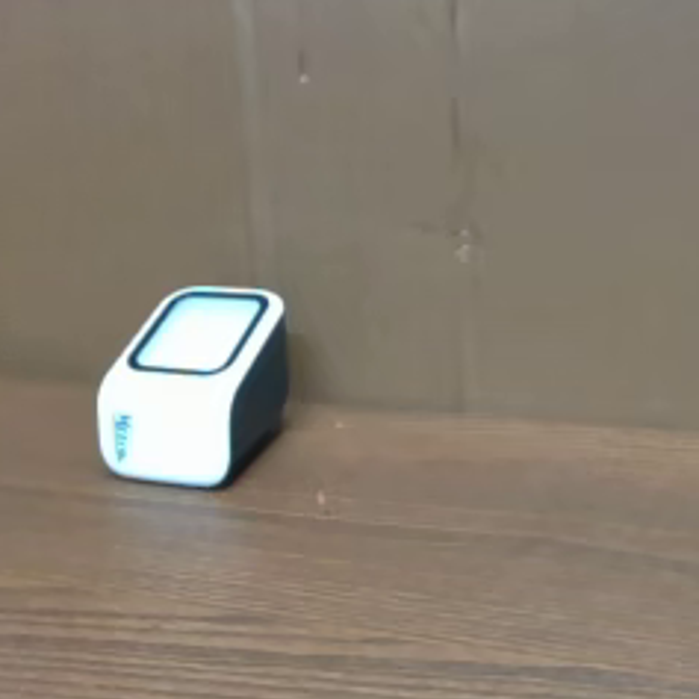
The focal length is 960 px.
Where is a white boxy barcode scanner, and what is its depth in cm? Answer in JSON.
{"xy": [193, 396], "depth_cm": 55.8}
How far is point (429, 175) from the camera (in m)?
0.608
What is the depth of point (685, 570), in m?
0.470
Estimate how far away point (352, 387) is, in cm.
68.8
